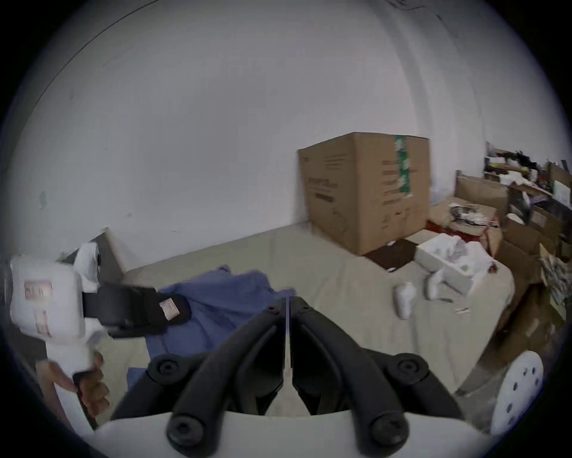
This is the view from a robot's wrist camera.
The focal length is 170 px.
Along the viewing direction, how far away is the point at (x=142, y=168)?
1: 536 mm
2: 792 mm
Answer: 2: 792 mm
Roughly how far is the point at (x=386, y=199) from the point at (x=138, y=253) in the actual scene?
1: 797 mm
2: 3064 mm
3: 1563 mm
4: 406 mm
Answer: 3: 1563 mm
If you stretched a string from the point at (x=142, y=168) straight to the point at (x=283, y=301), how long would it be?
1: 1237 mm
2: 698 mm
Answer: 1: 1237 mm
